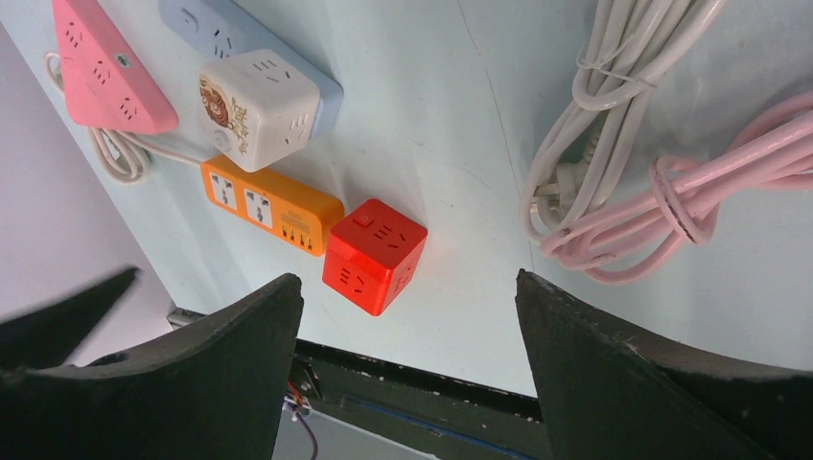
<question>If a vertical line through the gripper splits the frame and I delete the piece lacking the pink power strip, is it the left or right piece that gets deleted?</question>
<answer>Right</answer>
<question>Relative to the pink power strip, does the gripper go away from or toward it when sliding slightly right in the camera's view?</question>
<answer>Away from</answer>
<question>Plotting raw top-origin pixel (x, y) centers on a standard y-up chart, which point sits nearer the chart's bottom, the pink power strip or the red cube socket?</question>
<answer>The pink power strip</answer>
